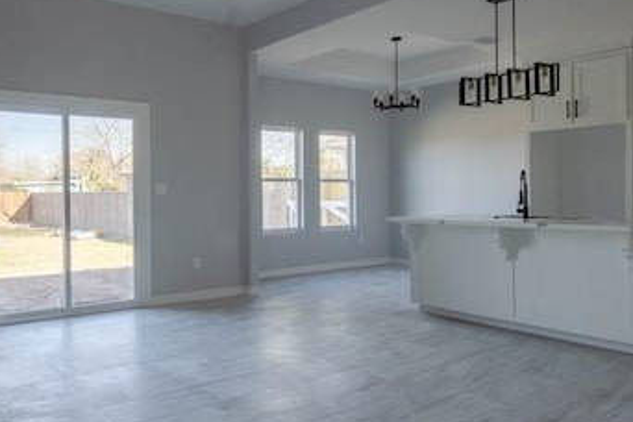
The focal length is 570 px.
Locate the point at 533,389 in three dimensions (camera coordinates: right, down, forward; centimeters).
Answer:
(127, 108, 371)

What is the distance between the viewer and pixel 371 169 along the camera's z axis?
32.3ft

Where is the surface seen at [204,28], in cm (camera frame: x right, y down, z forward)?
(-131, -211, 642)

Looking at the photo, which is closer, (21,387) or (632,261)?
(21,387)

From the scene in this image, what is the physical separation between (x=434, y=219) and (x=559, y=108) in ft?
8.64

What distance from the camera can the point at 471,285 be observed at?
5423 mm

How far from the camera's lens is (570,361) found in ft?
14.3

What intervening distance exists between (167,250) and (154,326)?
125cm

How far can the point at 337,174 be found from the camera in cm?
944

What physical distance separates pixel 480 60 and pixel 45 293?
20.7 feet

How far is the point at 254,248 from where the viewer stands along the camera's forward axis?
6.81 m

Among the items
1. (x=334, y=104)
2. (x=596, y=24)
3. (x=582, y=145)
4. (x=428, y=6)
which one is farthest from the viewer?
(x=334, y=104)

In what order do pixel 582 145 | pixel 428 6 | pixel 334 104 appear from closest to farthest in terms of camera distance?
pixel 428 6, pixel 582 145, pixel 334 104

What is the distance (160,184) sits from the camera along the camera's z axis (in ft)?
19.7

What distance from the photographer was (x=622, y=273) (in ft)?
15.0

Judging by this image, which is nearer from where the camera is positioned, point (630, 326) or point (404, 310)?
point (630, 326)

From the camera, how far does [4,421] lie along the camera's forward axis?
2.85 metres

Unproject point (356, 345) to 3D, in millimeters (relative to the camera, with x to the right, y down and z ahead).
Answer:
(281, 1059, 4620)

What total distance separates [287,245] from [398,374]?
4837mm

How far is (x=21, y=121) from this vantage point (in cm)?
504

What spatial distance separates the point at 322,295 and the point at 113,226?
2.60 metres

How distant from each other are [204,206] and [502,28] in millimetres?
3699

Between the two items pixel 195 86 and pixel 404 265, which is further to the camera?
pixel 404 265
